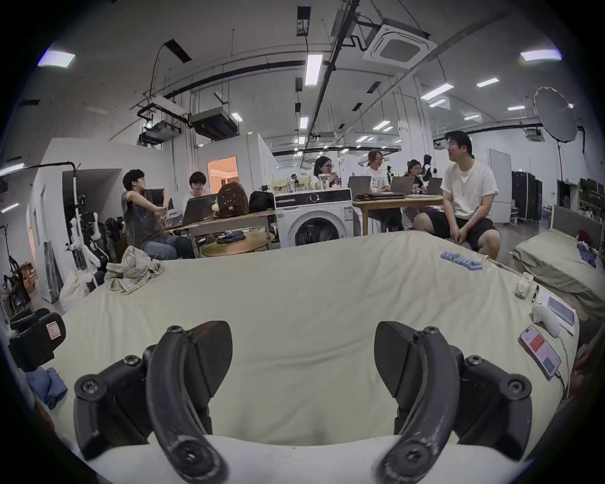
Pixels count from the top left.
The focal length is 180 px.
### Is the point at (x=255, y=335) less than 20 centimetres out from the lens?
no

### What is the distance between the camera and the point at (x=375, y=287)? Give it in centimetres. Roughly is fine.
47 centimetres from the camera.

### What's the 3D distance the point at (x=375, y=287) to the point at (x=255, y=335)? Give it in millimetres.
That's roughly 342 millimetres.

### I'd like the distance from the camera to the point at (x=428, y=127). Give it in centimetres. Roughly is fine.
It's 438 centimetres away.

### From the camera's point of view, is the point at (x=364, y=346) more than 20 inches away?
no

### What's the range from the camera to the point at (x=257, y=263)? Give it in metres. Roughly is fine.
Maybe 0.77 metres.

